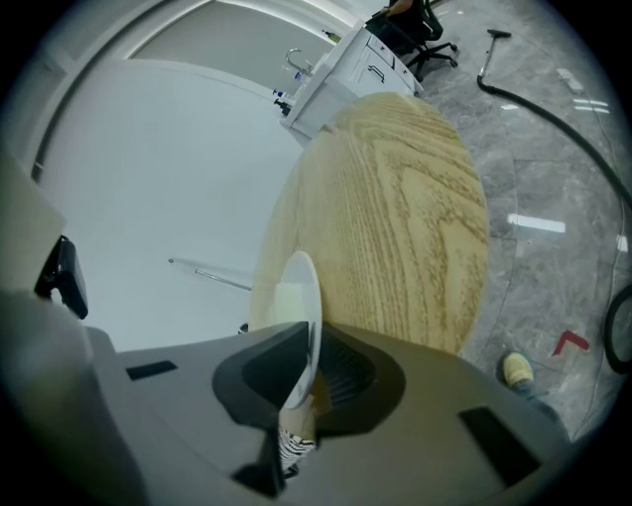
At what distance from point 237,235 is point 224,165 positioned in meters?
0.388

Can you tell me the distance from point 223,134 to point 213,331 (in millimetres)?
1172

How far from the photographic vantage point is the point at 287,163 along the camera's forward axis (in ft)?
2.620

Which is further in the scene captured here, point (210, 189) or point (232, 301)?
point (232, 301)

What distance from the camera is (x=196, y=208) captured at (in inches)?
25.35

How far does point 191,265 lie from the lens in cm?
68.2

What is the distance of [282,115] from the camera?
0.711 meters

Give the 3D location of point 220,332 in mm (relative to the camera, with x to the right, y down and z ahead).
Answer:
(-616, 520, 820)

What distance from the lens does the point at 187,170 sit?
0.575 metres

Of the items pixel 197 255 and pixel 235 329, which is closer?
pixel 197 255

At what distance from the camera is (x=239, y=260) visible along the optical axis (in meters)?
0.798

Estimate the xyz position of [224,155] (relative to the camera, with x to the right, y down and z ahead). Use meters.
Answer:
(-0.482, -0.517, 0.645)

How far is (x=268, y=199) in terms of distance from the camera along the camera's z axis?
801mm

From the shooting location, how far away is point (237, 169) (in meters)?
0.692

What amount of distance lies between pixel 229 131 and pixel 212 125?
105 mm

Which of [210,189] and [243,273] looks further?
[243,273]

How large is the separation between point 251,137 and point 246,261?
2.312 ft

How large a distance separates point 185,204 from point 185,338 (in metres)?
0.830

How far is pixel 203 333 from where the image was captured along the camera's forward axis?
769mm

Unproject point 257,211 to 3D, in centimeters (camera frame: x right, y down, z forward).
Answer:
(-32.3, -22.8, 78.9)

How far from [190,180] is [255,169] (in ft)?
1.143
